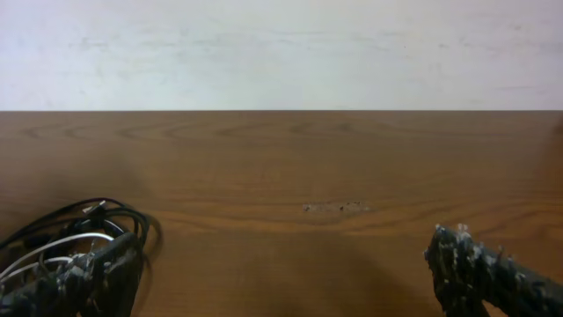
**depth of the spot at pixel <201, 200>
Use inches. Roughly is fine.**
14 inches

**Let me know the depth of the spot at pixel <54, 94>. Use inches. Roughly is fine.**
24 inches

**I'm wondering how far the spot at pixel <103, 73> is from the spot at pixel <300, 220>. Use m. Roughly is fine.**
0.53 metres

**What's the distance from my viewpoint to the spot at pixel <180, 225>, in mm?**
323 millimetres

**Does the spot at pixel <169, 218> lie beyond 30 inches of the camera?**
no

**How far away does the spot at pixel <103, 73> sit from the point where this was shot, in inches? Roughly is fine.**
23 inches

